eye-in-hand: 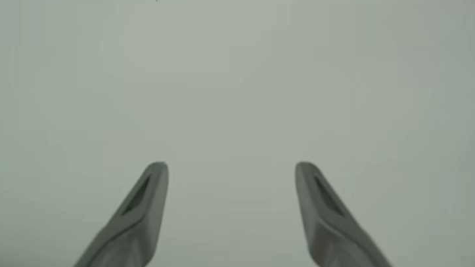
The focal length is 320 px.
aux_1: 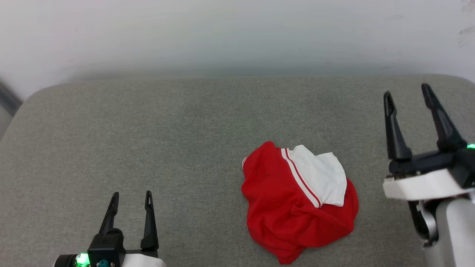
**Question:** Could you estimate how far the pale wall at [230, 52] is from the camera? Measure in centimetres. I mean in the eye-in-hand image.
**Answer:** 60.1

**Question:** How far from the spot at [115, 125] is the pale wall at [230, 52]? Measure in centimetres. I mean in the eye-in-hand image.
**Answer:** 26.9

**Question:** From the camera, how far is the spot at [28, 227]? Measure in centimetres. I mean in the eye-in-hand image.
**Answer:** 67.1

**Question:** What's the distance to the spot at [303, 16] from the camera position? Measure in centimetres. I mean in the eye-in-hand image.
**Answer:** 58.1

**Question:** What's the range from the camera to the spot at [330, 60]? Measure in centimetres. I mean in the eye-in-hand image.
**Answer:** 57.8

